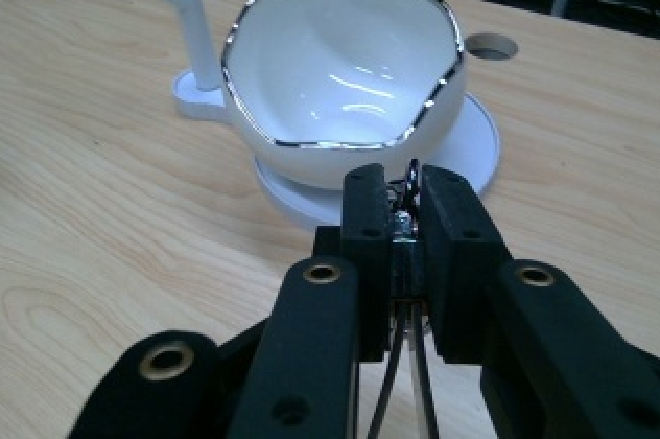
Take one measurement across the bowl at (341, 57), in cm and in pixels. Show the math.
Real span: about 12.6 cm
Edge pixels: (228, 103), (462, 42)
Span in pixels = sqrt((462 - 228)^2 + (103 - 42)^2) = 242 px
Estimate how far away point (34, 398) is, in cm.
20.9
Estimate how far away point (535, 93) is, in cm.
36.5
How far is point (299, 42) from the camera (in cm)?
29.9
